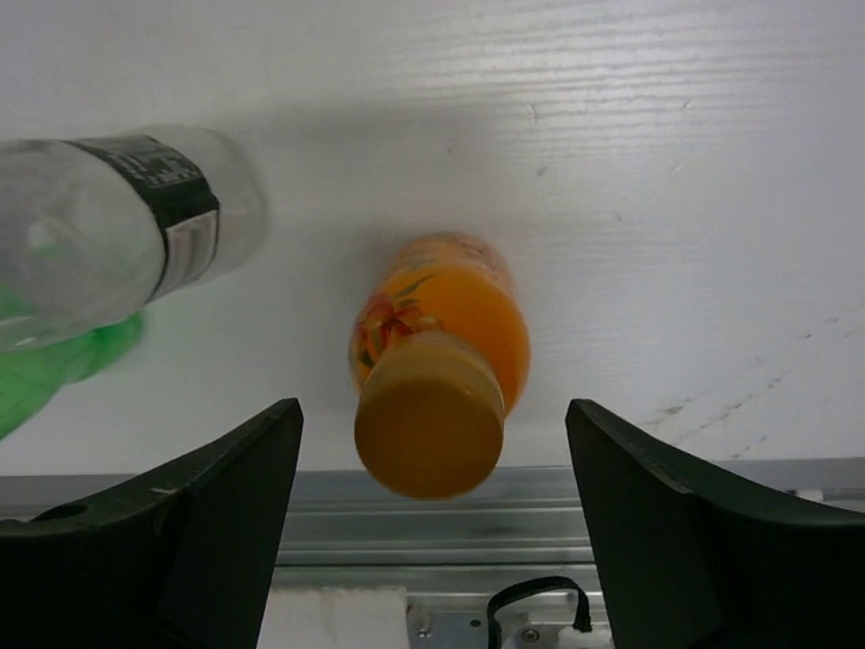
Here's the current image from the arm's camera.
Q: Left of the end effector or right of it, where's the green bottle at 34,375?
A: Left, no doubt.
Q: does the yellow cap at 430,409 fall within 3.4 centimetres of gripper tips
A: yes
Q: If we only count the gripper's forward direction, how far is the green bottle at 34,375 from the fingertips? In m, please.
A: 0.033 metres in the pointing direction.
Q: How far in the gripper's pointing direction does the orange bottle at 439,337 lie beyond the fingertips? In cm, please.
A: 1.5 centimetres from the fingertips.
